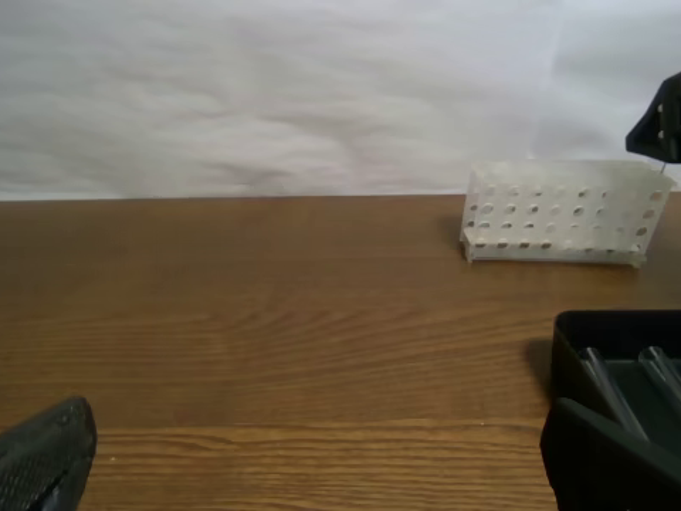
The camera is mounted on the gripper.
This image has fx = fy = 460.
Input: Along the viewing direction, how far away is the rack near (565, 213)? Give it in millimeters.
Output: 464 millimeters.
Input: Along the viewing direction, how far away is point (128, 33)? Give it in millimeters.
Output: 524 millimeters.
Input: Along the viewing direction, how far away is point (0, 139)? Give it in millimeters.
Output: 575 millimeters.
